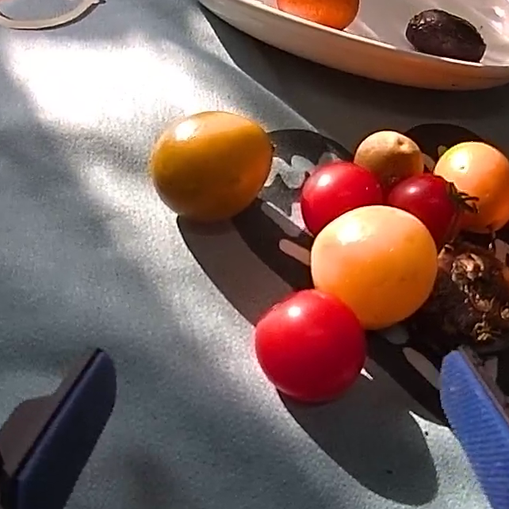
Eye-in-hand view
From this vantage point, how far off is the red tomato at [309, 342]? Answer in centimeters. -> Maybe 12.5 cm.
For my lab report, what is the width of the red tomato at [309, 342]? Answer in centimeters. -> I'd say 2.9 cm.
